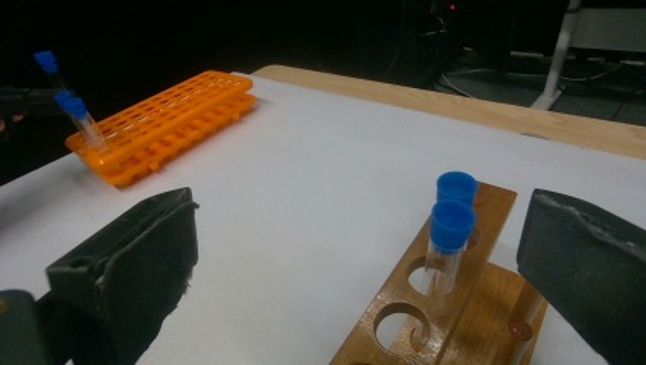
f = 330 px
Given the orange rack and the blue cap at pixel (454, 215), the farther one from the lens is the orange rack.
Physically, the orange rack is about 237 mm in length.
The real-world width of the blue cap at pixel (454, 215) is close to 15 mm.
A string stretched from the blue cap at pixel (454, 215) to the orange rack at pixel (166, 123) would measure 397 mm.
